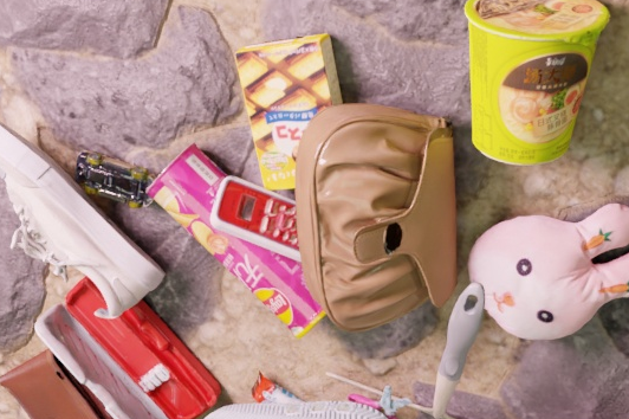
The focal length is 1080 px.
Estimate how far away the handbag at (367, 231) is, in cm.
97.4
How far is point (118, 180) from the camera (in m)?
1.103
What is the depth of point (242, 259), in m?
1.036
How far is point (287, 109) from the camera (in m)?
1.002
